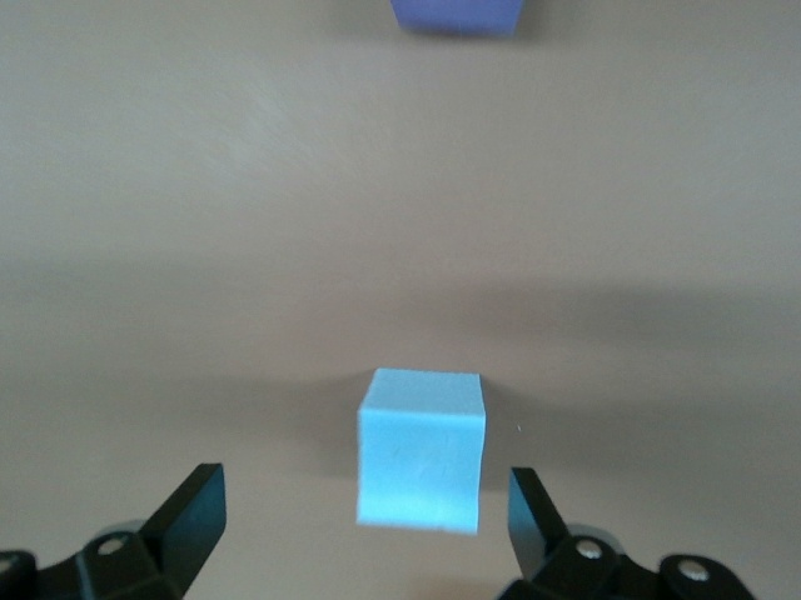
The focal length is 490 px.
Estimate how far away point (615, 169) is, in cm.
25.0
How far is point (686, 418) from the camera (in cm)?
27.2
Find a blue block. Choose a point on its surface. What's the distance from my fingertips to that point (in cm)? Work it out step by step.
Where the fingertips would meet: pixel (371, 478), depth ≈ 16.4 cm
Blue block: pixel (421, 448), depth ≈ 22.0 cm
Forward = object depth - fingertip depth = 22.0 - 16.4 = 5.6 cm
Right of the fingertips ≈ 1.9 cm
Down from the fingertips ≈ 0.7 cm
Total distance = √(forward² + right² + down²) = √(5.6² + 1.9² + 0.7²) = 6.0 cm
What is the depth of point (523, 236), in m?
0.261
